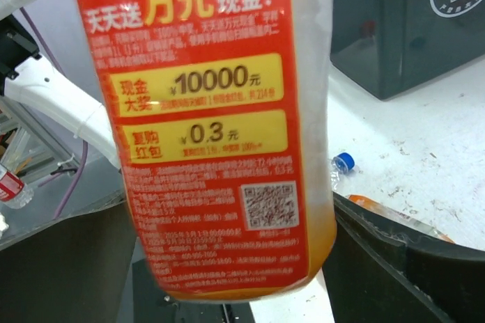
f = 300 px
To be in line with the cap near (344, 162), the fingertips should slide 19 cm to the right.
Looking down the gripper's axis, the fingertips are behind the cap near (344, 162) by 22 cm.
